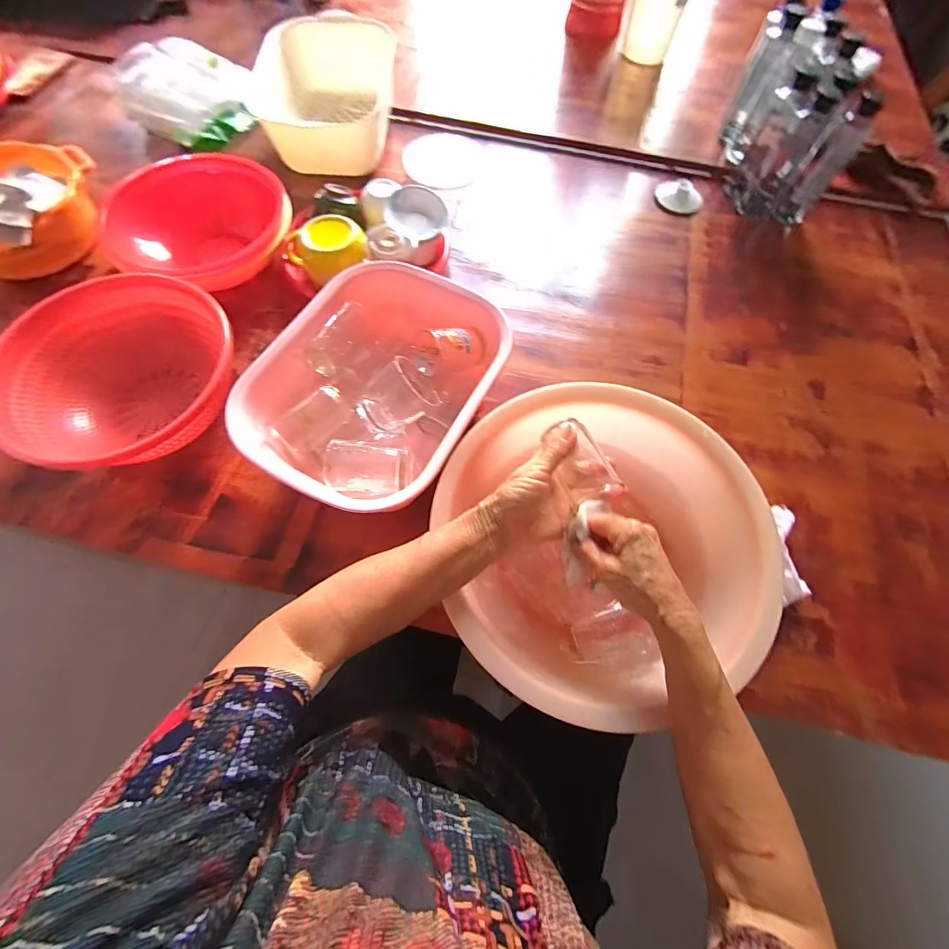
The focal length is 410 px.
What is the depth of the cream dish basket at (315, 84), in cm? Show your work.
Edges: (323, 12), (323, 176)
Real size ≈ 28.8 cm
Size in pixels = 176 - 12 = 164 px
Depth = focal length · real size / size in pixels = 410 · 28.8 / 164 = 72.0 cm
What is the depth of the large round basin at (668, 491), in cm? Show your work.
Edges: (430, 527), (776, 527)
Real size ≈ 37.3 cm
Size in pixels = 776 - 430 = 346 px
Depth = focal length · real size / size in pixels = 410 · 37.3 / 346 = 44.2 cm
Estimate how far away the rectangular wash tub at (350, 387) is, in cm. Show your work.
Edges: (433, 273), (296, 491)
Real size ≈ 30.7 cm
Size in pixels = √((433 - 296)² + (491 - 273)²) = 257 px
Depth = focal length · real size / size in pixels = 410 · 30.7 / 257 = 49.0 cm
